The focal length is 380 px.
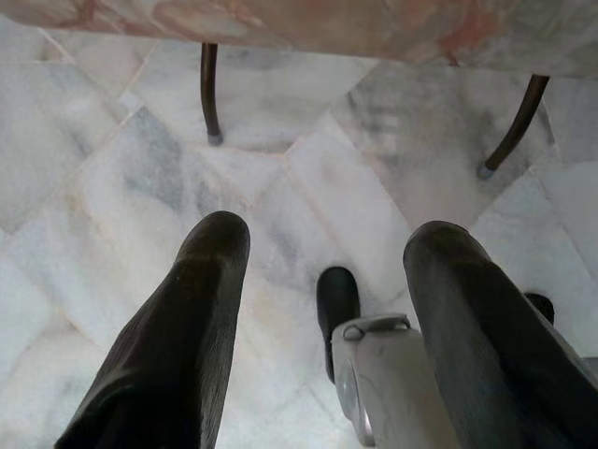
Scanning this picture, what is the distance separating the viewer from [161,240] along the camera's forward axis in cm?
64.7

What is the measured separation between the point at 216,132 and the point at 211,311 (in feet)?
1.945

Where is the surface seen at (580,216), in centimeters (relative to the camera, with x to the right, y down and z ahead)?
(47.8, -1.6, 63.5)

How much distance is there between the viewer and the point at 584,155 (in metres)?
0.640

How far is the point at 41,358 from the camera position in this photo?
0.644m

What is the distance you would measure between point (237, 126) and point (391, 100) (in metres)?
0.271

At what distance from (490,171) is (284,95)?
37.7 cm

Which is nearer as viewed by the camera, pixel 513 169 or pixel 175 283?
pixel 175 283

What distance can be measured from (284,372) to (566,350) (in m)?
0.620

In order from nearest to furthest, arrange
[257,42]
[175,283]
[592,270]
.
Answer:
[175,283] < [257,42] < [592,270]

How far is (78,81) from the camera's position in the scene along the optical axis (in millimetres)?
674

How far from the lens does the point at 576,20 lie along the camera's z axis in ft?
1.063

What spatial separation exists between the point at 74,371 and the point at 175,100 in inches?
19.53

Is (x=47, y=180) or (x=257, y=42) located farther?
(x=47, y=180)

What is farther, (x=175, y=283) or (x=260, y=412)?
(x=260, y=412)

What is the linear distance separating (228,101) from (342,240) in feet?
1.025

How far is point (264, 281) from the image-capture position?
642mm

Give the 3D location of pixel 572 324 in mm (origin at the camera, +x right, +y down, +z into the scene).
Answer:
(457, 164, 627)

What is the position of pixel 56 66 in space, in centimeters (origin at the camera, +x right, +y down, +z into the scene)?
(-43.9, -28.8, 67.8)

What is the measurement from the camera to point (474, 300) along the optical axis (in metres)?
0.071

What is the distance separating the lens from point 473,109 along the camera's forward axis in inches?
25.51

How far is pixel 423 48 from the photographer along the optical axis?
38.7cm

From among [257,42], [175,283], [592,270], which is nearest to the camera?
[175,283]
